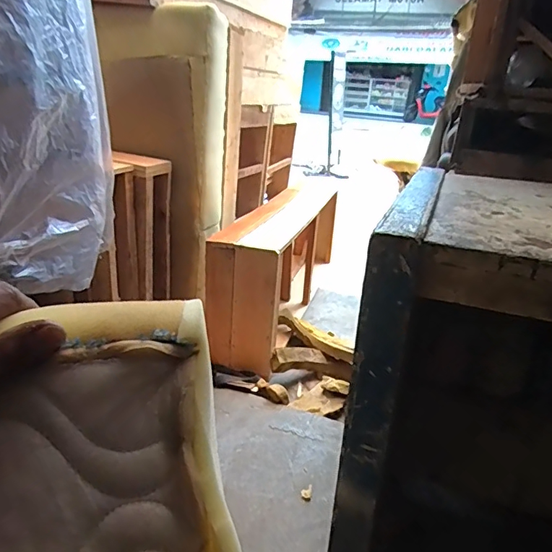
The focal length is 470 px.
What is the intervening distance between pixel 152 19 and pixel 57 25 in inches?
25.59

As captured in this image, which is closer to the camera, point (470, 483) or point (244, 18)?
point (470, 483)

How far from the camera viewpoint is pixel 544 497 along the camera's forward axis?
94.7cm

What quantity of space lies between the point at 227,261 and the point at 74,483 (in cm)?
126.4

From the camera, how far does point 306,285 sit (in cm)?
211.5

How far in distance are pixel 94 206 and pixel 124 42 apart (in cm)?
67.2

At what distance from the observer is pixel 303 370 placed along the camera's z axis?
64.57 inches

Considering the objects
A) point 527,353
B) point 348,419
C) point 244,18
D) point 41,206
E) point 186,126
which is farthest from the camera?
point 244,18

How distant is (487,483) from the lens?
39.43 inches

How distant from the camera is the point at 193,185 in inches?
63.93

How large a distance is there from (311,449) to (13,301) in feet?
3.29

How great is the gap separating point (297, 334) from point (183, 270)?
49.7 cm

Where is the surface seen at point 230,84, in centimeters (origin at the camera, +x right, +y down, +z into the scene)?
(-16.1, -66.9, 164.5)

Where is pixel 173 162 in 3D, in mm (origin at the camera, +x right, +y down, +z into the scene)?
(-348, -385, 1597)

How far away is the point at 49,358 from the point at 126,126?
4.496ft

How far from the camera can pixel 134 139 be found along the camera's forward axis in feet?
4.96

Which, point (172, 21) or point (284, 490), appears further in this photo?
point (172, 21)

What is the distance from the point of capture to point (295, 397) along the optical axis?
1516 millimetres

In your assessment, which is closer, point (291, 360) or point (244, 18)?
point (291, 360)

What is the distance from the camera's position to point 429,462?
105.2cm

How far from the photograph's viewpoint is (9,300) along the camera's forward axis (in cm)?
28.0

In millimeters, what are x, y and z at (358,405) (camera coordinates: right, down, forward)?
(95, 149, 541)

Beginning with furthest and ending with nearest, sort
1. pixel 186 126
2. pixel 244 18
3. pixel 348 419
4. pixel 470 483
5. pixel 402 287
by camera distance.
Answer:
pixel 244 18
pixel 186 126
pixel 470 483
pixel 348 419
pixel 402 287
